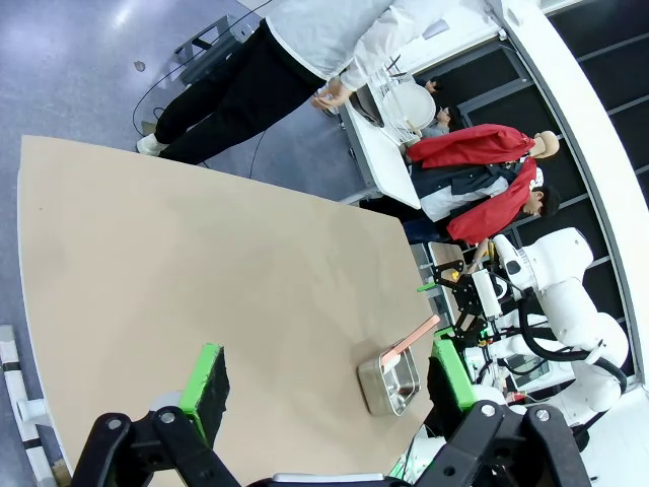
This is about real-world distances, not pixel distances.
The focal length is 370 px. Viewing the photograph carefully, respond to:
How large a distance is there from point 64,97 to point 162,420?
63.77 inches

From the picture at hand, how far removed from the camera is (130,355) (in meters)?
0.32

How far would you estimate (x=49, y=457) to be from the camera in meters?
0.75

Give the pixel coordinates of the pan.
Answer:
[388, 380]

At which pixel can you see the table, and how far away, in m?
(203, 263), 0.448 m

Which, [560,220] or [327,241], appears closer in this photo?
[327,241]

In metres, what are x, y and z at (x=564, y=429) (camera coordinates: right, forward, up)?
(0.071, 0.083, -0.053)

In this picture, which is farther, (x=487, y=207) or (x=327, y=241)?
(x=487, y=207)

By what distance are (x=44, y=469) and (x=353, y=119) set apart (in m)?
1.60

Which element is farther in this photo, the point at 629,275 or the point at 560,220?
the point at 560,220

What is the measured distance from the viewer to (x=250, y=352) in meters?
0.46

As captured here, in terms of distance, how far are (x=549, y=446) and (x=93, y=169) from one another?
1.439ft

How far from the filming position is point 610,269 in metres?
3.37

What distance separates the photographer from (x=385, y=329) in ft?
2.75

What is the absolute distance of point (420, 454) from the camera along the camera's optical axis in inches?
40.57

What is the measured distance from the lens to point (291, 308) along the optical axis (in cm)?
57.0

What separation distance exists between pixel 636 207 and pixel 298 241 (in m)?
4.36

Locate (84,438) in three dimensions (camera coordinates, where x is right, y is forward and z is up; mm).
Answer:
(-206, 241, -164)

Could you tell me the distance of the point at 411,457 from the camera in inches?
40.43
